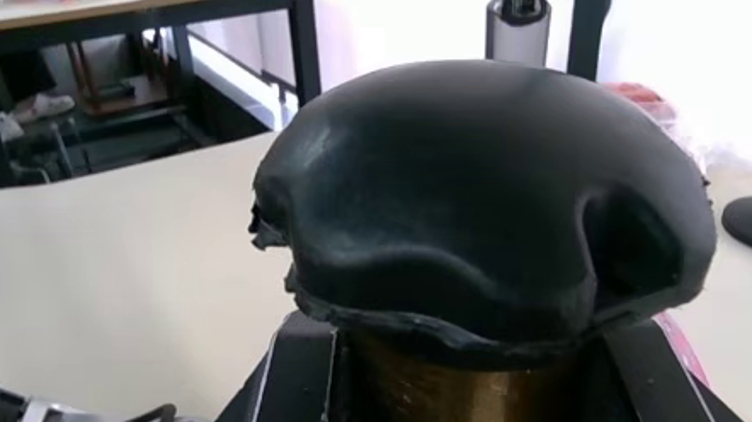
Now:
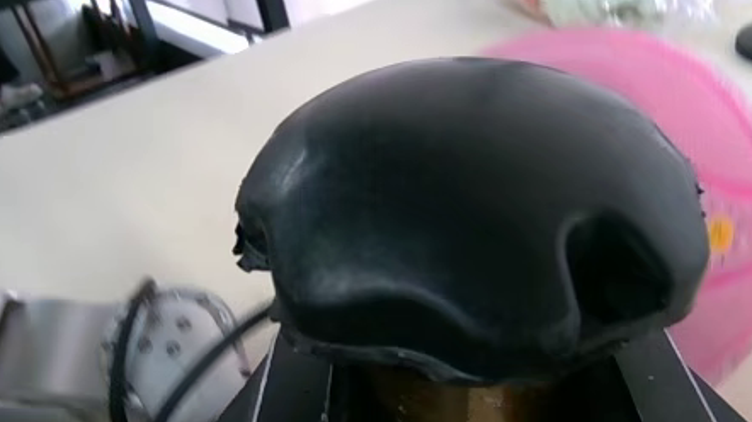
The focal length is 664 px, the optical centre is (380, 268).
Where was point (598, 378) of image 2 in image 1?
on the gripper
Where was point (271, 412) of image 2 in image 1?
on the gripper
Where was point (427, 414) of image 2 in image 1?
on the gripper
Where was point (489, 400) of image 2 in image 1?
on the gripper
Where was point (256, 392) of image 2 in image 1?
on the gripper
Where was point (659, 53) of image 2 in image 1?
hidden
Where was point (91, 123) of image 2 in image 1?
[125, 187]
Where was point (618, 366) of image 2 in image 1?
on the gripper
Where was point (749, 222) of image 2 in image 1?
out of view
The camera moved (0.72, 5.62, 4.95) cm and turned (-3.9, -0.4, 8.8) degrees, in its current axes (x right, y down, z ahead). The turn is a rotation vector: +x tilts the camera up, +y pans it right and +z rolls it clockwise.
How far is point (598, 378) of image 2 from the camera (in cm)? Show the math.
Match in image 1: it moves with the camera, so can't triangulate
Estimated depth: about 7.2 cm
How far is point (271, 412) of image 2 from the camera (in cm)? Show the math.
Match in image 1: it moves with the camera, so can't triangulate
Estimated depth: about 6.7 cm
